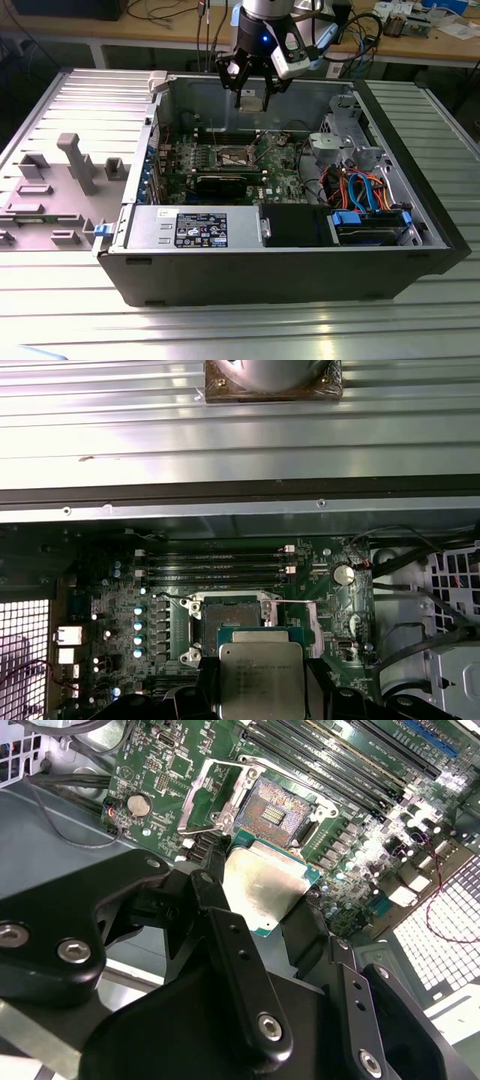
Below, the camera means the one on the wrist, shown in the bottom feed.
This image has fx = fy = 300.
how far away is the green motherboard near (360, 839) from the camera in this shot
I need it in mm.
287 mm

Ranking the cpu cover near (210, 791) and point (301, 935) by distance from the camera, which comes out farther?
The cpu cover near (210, 791)

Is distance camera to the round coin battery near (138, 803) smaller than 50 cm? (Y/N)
Y

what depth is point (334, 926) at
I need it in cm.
35.2 cm

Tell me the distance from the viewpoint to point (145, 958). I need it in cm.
19.6 cm

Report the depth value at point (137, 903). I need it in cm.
10.1 cm

